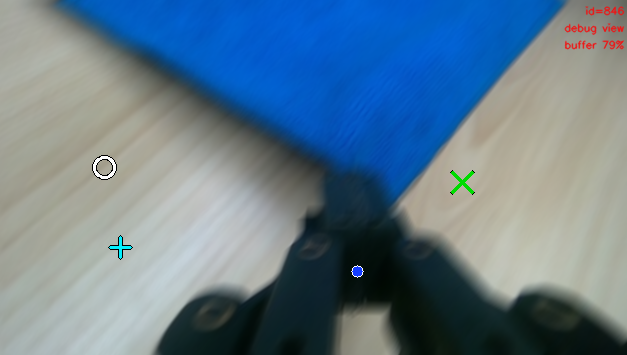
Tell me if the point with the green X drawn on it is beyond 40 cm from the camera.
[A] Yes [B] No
B
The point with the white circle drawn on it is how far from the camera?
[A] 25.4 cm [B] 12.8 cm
B
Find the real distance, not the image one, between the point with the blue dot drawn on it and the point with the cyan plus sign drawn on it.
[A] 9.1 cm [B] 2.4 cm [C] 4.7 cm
A
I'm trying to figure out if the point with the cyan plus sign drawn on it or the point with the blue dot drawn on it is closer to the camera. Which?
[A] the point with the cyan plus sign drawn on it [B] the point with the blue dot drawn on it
B
